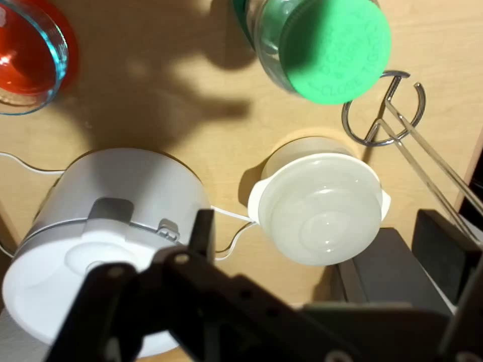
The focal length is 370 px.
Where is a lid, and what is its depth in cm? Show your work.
Location: (320, 216)
Endpoints: (259, 209), (380, 209)
Size in the image = 380 - 259 = 121 px
Actual size: about 18.9 cm
Depth = focal length * actual size / size in the image = 370 * 18.9 / 121 = 57.8 cm
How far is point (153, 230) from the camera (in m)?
0.464
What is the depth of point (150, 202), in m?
0.498
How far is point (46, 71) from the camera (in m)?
0.534
